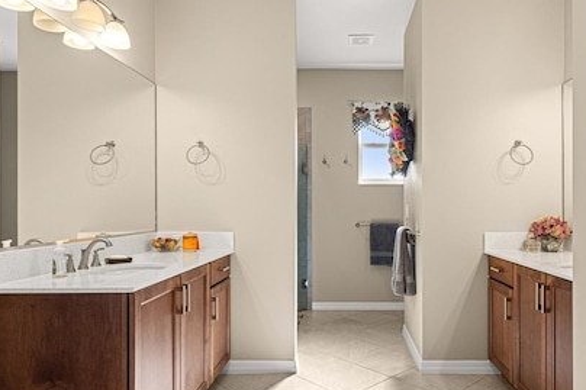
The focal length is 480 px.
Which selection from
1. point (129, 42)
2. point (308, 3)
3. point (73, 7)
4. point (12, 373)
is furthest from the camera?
point (308, 3)

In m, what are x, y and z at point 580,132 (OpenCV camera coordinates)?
(1.06, -0.23, 1.64)

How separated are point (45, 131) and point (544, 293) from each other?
2527 millimetres

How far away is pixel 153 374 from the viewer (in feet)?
6.68

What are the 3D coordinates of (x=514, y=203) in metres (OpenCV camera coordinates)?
(1.55, 0.06, 3.18)

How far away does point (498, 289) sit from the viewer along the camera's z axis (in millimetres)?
2962

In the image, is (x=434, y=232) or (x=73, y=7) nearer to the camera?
(x=73, y=7)

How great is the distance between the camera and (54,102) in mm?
2397

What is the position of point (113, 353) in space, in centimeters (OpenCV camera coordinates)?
(-66, 59, 185)

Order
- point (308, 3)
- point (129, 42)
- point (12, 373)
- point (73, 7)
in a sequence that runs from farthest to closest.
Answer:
point (308, 3), point (129, 42), point (73, 7), point (12, 373)

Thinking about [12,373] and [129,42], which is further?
[129,42]

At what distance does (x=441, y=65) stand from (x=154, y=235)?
7.65ft

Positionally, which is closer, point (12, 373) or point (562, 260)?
point (12, 373)

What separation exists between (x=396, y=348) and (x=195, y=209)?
6.43 ft

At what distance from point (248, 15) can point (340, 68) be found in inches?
84.2

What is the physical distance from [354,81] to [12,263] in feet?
13.6

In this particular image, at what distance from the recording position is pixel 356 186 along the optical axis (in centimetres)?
537

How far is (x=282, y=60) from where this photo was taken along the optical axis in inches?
134

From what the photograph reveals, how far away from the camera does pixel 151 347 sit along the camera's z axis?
202 centimetres

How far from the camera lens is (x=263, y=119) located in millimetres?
3412

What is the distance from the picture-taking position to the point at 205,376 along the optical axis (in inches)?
109

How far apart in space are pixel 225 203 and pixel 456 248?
1.66m

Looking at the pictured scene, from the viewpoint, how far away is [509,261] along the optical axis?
2732 millimetres
